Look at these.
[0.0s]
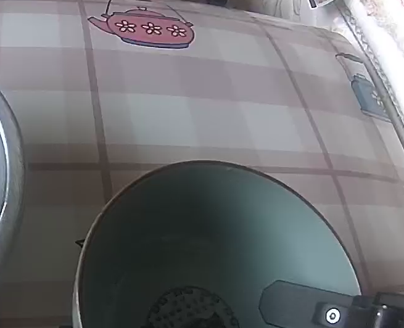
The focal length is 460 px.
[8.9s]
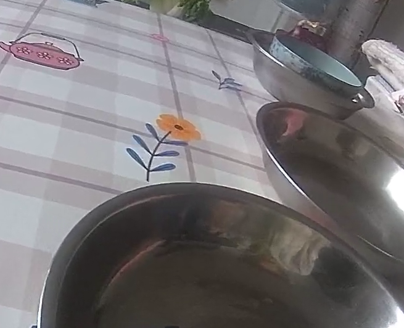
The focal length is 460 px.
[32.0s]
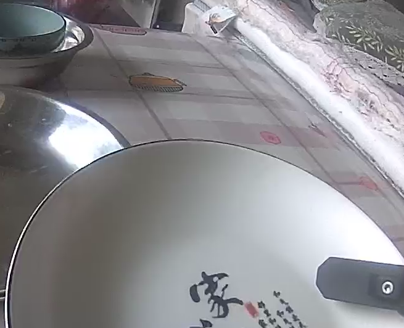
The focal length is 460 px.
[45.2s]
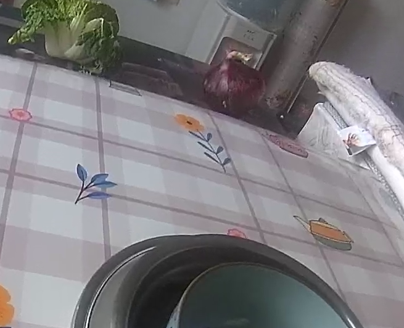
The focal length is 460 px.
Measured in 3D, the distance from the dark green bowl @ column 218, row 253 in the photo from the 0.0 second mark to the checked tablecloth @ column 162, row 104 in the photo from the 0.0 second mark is 114 millimeters.
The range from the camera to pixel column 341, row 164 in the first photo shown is 297 millimeters.
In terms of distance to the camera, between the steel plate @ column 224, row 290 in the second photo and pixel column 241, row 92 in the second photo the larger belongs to pixel column 241, row 92 in the second photo.
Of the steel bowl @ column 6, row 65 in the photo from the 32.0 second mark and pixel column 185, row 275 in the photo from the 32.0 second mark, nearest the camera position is pixel column 185, row 275 in the photo from the 32.0 second mark.
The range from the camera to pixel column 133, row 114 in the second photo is 344 millimeters.
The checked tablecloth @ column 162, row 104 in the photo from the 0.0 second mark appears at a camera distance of 268 millimeters.
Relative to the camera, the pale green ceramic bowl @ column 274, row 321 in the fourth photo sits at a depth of 242 millimeters.
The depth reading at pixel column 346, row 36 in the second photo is 2159 millimeters.
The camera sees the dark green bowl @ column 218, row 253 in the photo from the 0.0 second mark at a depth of 184 millimeters.
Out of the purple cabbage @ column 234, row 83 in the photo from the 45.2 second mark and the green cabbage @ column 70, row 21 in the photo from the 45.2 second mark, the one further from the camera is the purple cabbage.
